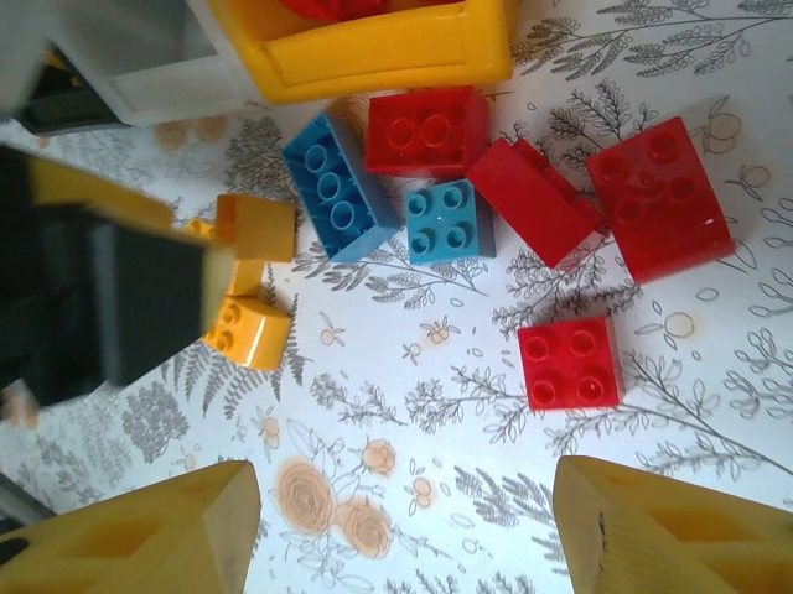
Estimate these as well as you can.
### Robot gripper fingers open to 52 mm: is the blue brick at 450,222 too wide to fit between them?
No.

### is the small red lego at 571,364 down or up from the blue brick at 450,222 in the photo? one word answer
down

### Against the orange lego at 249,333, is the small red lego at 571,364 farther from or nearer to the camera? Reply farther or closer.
closer

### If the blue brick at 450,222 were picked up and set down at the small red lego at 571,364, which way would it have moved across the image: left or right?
right

